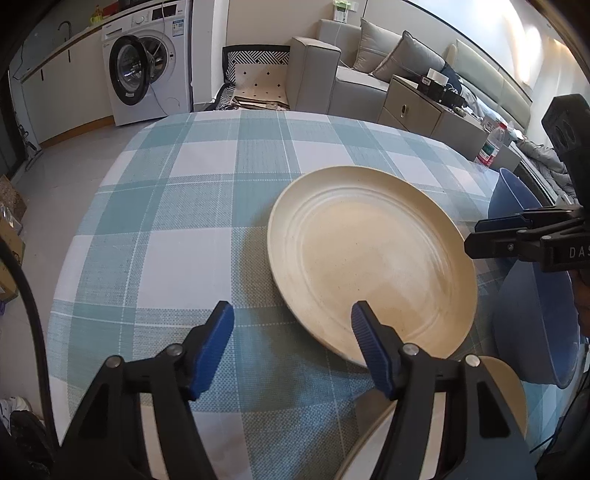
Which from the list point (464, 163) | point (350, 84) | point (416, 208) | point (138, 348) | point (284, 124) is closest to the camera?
point (138, 348)

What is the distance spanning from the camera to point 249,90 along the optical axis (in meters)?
1.560

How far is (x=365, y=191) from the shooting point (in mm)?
226

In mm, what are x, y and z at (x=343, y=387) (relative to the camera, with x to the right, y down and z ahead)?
(34, 96, 129)

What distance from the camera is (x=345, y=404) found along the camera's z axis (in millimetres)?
122

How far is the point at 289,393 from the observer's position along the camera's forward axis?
12.3cm

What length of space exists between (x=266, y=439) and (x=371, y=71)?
6.164 ft

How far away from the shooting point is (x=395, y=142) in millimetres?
346

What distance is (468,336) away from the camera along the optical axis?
0.517ft

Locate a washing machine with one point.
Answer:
(148, 74)

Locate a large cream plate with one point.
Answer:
(369, 259)

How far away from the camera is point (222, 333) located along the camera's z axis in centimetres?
9.5

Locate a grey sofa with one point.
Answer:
[350,74]

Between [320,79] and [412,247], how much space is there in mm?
1170

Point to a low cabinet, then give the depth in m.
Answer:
(417, 107), 0.682 m

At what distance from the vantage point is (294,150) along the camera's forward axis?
274 millimetres

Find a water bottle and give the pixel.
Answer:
(492, 142)

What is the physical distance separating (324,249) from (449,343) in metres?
0.130

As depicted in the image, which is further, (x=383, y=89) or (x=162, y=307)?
(x=383, y=89)

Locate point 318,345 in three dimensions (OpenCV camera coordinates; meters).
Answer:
(0.017, 0.069, 0.145)

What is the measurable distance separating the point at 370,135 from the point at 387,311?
1.012 ft

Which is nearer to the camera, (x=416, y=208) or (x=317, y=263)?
(x=317, y=263)
